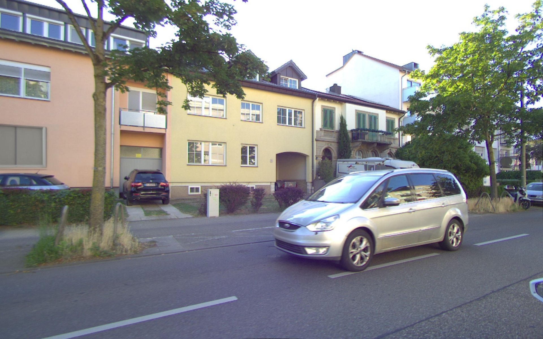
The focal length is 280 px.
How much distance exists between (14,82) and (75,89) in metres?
2.52

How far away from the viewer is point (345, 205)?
16.4ft

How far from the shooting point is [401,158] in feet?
60.3

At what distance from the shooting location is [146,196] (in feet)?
41.9

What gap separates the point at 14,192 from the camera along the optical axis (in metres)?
7.96

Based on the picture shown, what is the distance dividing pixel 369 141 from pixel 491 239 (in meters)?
18.4

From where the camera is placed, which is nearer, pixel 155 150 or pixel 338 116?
pixel 155 150

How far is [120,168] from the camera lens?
16.9 meters

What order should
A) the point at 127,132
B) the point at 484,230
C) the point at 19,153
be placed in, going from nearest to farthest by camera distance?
the point at 484,230 < the point at 19,153 < the point at 127,132

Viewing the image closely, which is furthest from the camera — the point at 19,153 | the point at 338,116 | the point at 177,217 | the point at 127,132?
the point at 338,116

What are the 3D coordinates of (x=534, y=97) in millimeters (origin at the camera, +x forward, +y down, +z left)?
(15816, -4046, -14851)

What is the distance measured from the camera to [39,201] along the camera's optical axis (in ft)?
27.1

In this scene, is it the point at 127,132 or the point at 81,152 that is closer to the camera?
the point at 81,152

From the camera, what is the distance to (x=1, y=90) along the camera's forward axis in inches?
524

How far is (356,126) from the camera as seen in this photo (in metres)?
23.2

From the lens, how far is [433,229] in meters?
5.60

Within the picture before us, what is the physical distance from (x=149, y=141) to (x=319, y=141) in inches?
508

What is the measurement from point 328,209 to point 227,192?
22.7ft

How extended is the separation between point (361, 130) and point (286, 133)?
7.53 m

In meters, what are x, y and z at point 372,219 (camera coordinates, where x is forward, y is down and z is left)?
(4.71, 0.79, -1.68)

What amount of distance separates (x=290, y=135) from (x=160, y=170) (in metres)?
9.66

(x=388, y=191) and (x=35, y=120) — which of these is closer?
(x=388, y=191)

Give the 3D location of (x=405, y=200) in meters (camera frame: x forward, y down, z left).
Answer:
(5.10, 0.52, -2.42)
